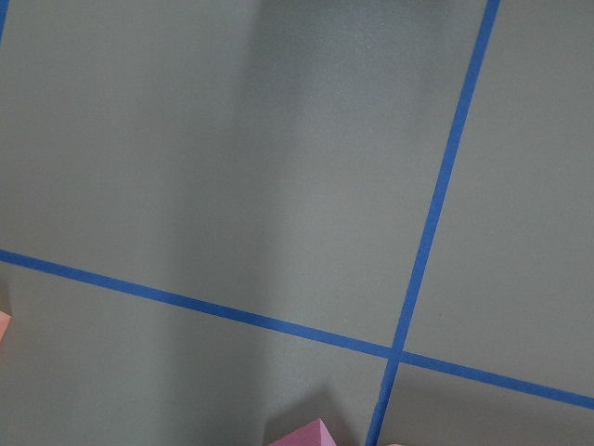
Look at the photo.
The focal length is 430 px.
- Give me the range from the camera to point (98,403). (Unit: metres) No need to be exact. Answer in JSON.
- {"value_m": 0.38}
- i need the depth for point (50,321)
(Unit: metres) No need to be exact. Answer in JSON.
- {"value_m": 0.38}
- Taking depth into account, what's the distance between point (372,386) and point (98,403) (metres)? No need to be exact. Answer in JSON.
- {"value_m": 0.24}
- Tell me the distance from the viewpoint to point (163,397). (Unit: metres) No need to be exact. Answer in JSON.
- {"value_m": 0.38}
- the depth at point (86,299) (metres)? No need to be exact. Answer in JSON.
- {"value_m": 0.38}
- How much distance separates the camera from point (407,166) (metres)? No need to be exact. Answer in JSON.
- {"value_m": 0.36}
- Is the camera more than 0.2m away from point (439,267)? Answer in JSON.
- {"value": true}
